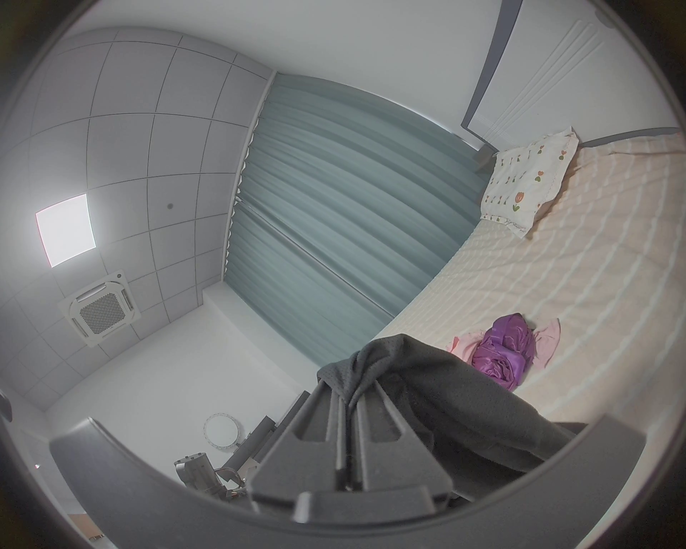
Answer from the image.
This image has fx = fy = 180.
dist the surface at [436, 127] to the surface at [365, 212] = 3.2 ft.
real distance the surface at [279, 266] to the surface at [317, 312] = 2.6 ft.
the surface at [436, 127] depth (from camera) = 3.8 ft.
